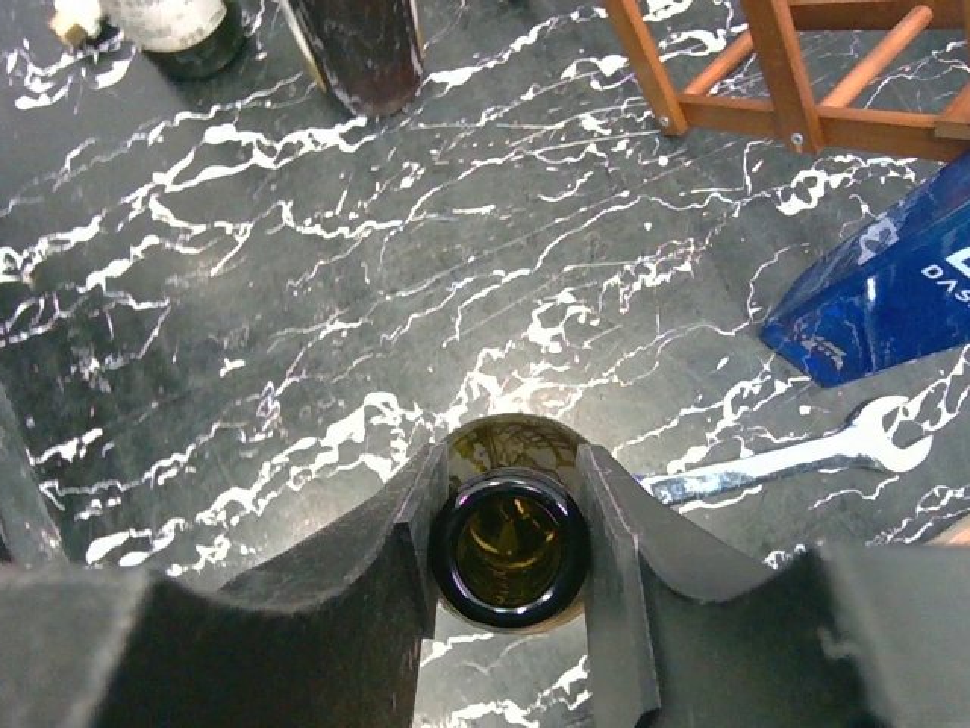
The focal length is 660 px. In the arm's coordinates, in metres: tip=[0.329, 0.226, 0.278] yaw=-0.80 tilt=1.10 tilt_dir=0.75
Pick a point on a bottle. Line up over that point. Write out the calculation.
Bottle: at (510, 527)
Going straight down, the gripper lands at: (513, 455)
Error right in the image: about -0.002 m
Error up in the image: about -0.016 m
Image right, in the arm's axes = (cos(yaw), sin(yaw)) = (cos(-0.80), sin(-0.80)) = (0.697, -0.717)
Image up, in the arm's axes = (-sin(yaw), cos(yaw)) = (0.717, 0.697)
Move = error right * image right + error up * image up = -0.002 * (0.697, -0.717) + (-0.016) * (0.717, 0.697) = (-0.013, -0.010) m
Goal = tip + move = (0.329, 0.226) + (-0.013, -0.010) = (0.316, 0.216) m
Length of the move = sqrt((-0.013)^2 + (-0.010)^2) = 0.016 m
Lined up already (within 0.02 m)? 0.016 < 0.02, so yes
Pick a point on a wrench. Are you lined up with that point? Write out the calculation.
Wrench: at (854, 446)
Going straight down, the gripper lands at: (513, 455)
Error right in the image: about 0.223 m
Error up in the image: about 0.029 m
Image right, in the arm's axes = (cos(yaw), sin(yaw)) = (cos(-0.80), sin(-0.80)) = (0.697, -0.717)
Image up, in the arm's axes = (-sin(yaw), cos(yaw)) = (0.717, 0.697)
Move = error right * image right + error up * image up = 0.223 * (0.697, -0.717) + 0.029 * (0.717, 0.697) = (0.176, -0.140) m
Goal = tip + move = (0.329, 0.226) + (0.176, -0.140) = (0.505, 0.086) m
Length of the move = sqrt(0.176^2 + (-0.140)^2) = 0.225 m
Lined up (within 0.02 m)? 0.225 >= 0.02, so no
